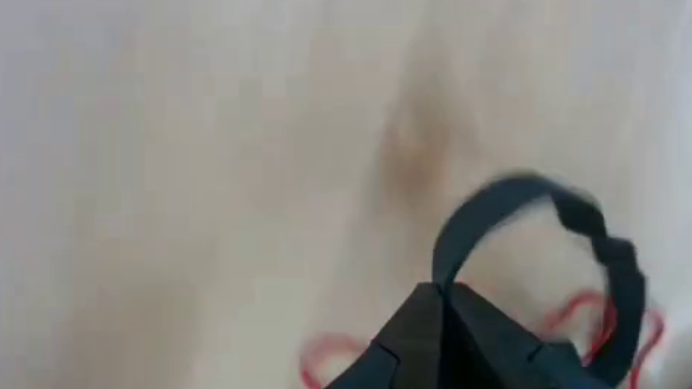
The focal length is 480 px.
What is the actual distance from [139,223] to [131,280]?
25mm

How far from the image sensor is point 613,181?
186mm

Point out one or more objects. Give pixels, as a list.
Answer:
- black rubber band [555,249]

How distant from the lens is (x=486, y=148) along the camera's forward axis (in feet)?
0.590

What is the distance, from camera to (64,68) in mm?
167

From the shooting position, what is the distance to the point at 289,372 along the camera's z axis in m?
0.208

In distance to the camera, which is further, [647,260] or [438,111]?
[647,260]

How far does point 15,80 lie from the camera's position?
16.8 cm

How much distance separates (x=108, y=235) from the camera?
0.608 ft

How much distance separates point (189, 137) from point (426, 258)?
10.1 centimetres

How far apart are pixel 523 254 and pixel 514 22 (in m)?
0.091

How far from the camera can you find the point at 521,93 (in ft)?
0.571

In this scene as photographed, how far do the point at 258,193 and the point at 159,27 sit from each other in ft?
0.209

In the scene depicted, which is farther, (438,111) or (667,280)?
(667,280)

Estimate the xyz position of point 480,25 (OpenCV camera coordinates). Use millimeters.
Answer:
(47, -59, 166)

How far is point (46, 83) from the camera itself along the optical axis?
16.8 cm

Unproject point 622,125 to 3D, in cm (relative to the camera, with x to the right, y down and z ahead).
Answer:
(10.8, -2.7, 17.9)
